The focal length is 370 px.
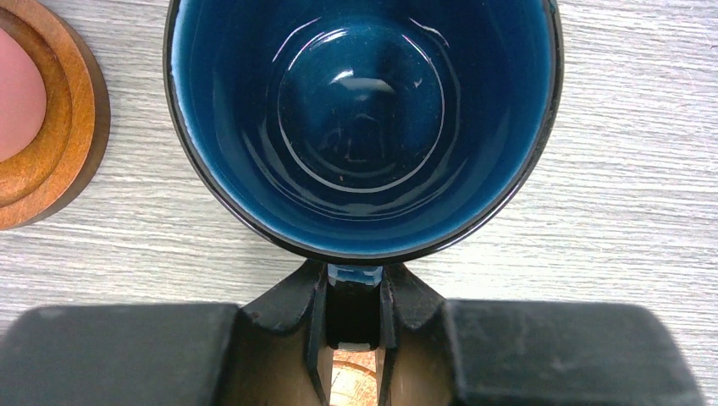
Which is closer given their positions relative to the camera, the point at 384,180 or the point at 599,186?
the point at 384,180

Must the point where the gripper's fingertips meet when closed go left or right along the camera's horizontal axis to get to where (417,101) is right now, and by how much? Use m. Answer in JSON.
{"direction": "right", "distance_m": 0.028}

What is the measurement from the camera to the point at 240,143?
115 mm

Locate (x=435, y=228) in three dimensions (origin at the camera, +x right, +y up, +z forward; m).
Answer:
(0.020, -0.006, 0.095)

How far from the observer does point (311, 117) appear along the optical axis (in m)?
0.16

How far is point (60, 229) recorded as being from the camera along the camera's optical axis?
169mm

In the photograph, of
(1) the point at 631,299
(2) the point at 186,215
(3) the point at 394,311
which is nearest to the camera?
(3) the point at 394,311

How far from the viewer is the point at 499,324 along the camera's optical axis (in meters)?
0.03

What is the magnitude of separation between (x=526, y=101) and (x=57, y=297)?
0.21 meters

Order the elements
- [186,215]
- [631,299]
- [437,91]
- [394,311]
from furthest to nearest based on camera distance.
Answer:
[631,299]
[186,215]
[437,91]
[394,311]

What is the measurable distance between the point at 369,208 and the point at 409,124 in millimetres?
42

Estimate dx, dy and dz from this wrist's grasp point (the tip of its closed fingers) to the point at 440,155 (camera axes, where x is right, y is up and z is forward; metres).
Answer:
(0.036, 0.039, 0.001)

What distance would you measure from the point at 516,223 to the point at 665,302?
0.10m

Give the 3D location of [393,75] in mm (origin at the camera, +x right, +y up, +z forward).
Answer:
(15, 56, 158)

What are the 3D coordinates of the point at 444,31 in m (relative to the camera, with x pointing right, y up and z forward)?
(0.031, 0.064, 0.133)

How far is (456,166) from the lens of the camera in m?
0.13

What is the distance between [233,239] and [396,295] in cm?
11.2

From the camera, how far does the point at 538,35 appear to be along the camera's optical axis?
9.4 centimetres

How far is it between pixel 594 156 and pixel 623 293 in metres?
0.08

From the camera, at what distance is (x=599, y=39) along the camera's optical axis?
0.19 m

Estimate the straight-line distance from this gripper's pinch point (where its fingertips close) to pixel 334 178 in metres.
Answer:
0.03

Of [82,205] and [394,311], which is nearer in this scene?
[394,311]

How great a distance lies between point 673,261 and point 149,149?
0.904ft

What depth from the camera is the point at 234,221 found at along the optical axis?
0.17 metres

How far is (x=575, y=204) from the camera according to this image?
0.621 ft

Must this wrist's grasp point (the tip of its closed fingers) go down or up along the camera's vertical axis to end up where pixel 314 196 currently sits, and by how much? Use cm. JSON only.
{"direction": "up", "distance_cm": 2.1}

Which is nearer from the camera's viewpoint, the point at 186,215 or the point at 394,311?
the point at 394,311
